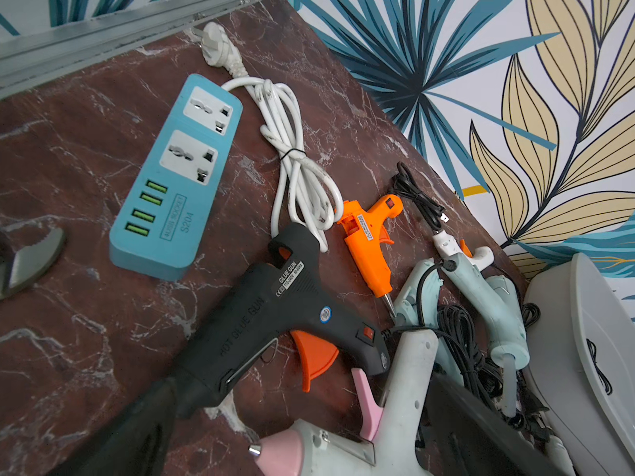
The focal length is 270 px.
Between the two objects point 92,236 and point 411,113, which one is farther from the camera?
point 411,113

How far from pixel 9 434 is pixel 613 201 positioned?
2.424 ft

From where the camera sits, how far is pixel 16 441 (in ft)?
0.401

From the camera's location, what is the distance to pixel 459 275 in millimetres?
325

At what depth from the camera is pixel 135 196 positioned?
162 mm

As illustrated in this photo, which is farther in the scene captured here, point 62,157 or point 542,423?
point 542,423

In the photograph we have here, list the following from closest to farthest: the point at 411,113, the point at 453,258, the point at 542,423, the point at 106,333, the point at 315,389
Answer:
1. the point at 106,333
2. the point at 315,389
3. the point at 453,258
4. the point at 542,423
5. the point at 411,113

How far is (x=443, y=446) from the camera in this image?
91 millimetres

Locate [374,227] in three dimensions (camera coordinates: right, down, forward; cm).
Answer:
(6.3, -1.1, 30.5)

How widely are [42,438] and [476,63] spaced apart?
0.579 metres

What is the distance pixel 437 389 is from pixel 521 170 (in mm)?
525

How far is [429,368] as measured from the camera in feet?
0.817

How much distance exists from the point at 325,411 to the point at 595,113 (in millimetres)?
523

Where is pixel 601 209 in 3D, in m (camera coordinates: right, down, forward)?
(0.480, -0.046, 0.481)

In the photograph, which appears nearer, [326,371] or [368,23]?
[326,371]

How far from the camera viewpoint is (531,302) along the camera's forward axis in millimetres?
478

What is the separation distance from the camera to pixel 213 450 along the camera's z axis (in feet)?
0.552

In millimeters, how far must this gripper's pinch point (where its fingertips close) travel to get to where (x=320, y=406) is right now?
148

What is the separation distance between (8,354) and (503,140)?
61.4 cm

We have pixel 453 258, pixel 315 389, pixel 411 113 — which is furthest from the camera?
pixel 411 113

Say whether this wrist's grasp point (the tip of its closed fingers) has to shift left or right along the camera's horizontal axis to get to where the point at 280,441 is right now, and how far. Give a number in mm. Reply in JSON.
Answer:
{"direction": "left", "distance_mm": 19}

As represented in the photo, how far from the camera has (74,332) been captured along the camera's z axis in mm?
147

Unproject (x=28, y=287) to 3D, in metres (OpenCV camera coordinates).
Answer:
(-0.164, 0.026, 0.141)

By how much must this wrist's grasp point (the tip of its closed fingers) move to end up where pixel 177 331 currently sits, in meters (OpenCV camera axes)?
(-0.091, 0.010, 0.083)

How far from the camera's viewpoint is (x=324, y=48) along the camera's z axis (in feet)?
1.396

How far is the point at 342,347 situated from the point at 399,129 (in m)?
0.419

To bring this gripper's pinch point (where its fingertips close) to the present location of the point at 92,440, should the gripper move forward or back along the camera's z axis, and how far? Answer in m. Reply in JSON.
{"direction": "back", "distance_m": 0.033}
